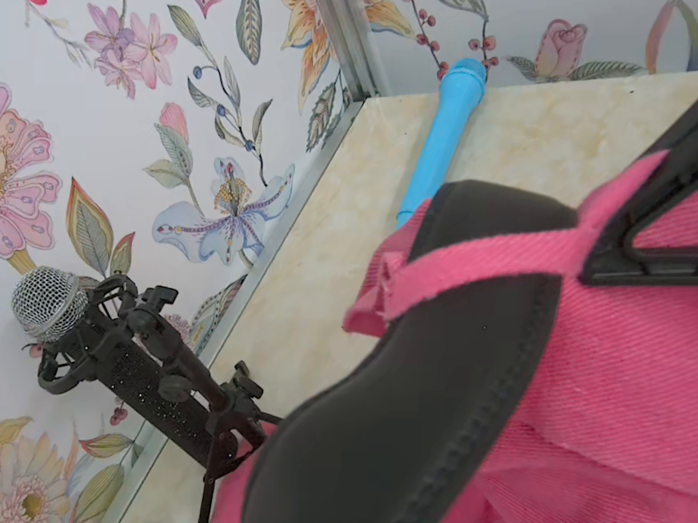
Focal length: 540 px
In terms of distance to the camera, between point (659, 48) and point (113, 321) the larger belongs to point (659, 48).
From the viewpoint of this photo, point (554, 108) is 635mm away.
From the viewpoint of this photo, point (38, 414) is 441mm away.
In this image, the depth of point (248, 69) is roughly 679mm.
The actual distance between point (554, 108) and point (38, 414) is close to 599mm.
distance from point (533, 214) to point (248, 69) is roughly 599mm
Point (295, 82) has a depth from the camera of 766mm.
